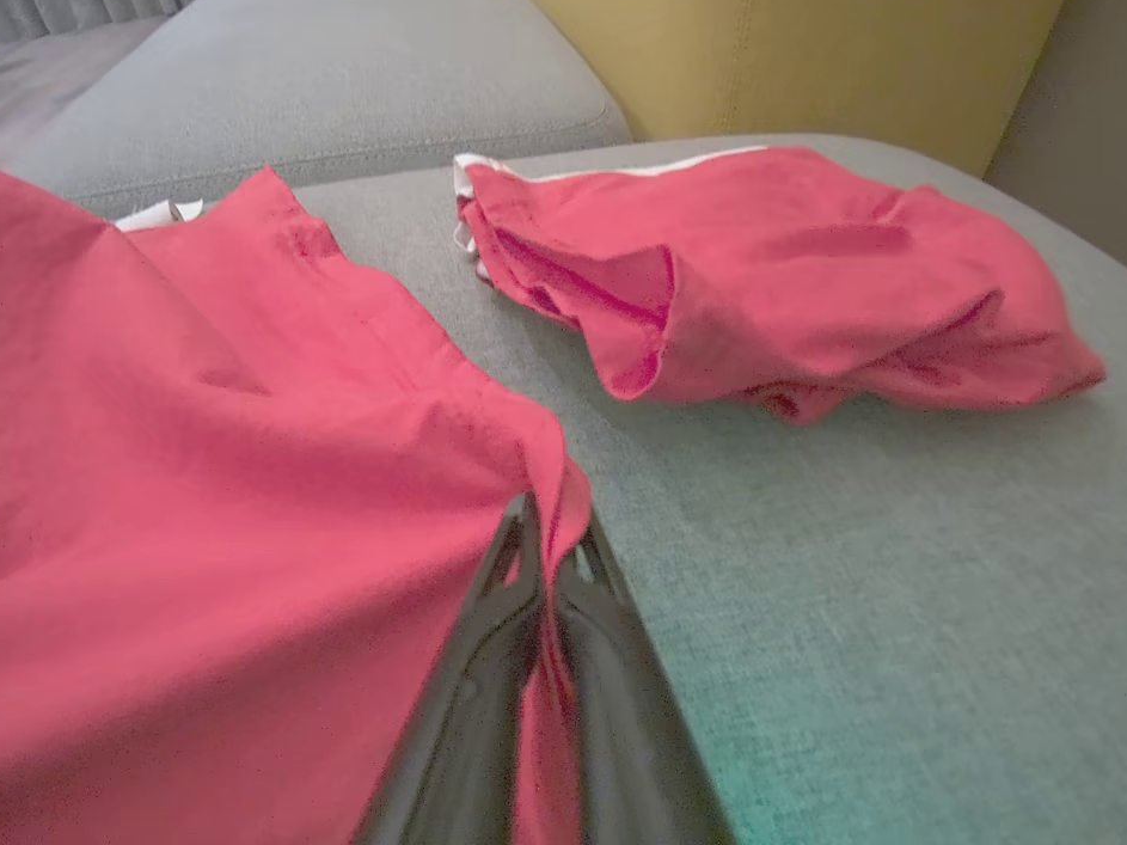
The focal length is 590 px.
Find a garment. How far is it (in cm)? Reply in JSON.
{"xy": [124, 580], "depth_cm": 12.7}
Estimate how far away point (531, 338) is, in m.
0.20
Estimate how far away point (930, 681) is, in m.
0.12
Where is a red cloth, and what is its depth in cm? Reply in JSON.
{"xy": [783, 285], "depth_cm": 14.9}
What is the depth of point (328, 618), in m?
0.12
